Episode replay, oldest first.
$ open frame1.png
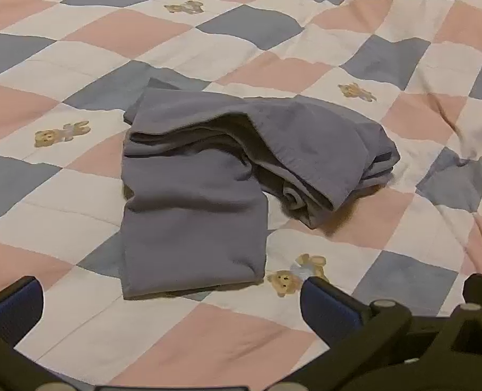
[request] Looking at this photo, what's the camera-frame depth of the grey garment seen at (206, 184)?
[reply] 46.0 cm
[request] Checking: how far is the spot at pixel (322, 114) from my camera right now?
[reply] 50.1 cm
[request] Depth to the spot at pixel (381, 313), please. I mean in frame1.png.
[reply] 8.8 cm
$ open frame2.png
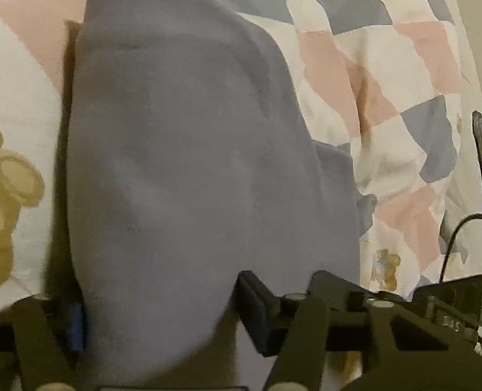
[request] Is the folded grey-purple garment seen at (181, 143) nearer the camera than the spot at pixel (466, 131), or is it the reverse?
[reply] The folded grey-purple garment seen at (181, 143)
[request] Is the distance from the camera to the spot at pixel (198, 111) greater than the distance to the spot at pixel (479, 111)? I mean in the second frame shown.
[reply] No
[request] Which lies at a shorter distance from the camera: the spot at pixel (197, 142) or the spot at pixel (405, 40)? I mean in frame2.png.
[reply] The spot at pixel (197, 142)
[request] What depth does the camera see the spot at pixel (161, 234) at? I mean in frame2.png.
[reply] 10.9 cm
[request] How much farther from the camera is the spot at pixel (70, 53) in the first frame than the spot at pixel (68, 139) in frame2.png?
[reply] 44.9 cm
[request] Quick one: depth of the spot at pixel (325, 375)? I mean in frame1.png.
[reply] 6.6 cm
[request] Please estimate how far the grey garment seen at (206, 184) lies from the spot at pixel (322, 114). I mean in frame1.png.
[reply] 17.7 cm
